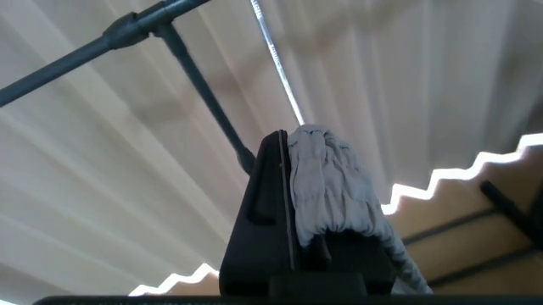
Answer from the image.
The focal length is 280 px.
Figure out whether point 125,131 or point 160,261 is nearer the camera. Answer in JSON. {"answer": "point 125,131"}
Work out how far point 120,161 is from the camera's viewpoint. I need it in meters. Answer in JSON. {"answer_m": 0.814}
Identify the one closer to the camera: point 502,138 or point 492,272. Answer in JSON. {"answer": "point 492,272"}
please estimate depth for point 375,118
I need it in meters. Answer in JSON. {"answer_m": 0.856}
What's the camera's distance to point 217,220? I need it in meters. Answer in JSON. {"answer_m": 1.072}
Can you estimate how far point 120,161 is from point 217,220? I need it in meters. Answer in JSON. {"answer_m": 0.424}
